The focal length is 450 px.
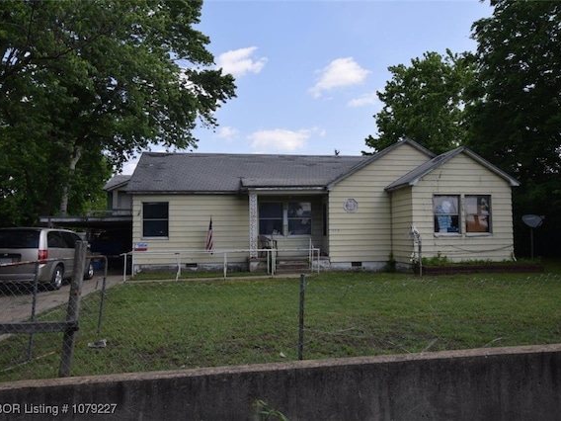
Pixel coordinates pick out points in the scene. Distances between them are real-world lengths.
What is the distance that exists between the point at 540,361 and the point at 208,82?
22437 millimetres

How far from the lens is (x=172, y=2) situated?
21.8m

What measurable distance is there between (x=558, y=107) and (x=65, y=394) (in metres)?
20.9

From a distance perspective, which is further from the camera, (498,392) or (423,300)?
(423,300)

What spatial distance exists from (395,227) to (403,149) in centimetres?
287

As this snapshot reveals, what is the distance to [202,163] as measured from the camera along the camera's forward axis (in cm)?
1816

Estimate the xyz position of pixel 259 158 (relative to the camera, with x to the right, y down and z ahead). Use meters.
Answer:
(-0.91, -2.22, 19.20)

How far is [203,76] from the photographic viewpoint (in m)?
23.7

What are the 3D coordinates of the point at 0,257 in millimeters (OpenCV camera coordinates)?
(-6737, 1129, 10766)

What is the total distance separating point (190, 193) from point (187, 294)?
6.39 metres

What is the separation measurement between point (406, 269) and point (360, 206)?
105 inches

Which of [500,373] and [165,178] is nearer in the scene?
[500,373]

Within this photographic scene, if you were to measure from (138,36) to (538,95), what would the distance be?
17.0 m

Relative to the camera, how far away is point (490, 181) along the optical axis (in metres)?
15.0

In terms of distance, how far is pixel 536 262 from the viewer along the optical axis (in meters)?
14.5

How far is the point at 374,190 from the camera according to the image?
15945 millimetres

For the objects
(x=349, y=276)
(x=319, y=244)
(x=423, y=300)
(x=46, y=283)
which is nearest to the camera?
(x=423, y=300)

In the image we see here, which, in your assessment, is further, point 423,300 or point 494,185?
point 494,185

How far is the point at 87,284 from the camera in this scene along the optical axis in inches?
547

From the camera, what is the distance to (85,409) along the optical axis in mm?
3377

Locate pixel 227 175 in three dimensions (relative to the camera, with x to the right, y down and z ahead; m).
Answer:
(-2.05, -1.36, 17.34)

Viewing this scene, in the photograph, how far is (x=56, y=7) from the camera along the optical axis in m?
11.6

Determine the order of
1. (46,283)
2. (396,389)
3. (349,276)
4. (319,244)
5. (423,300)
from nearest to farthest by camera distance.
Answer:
1. (396,389)
2. (423,300)
3. (46,283)
4. (349,276)
5. (319,244)
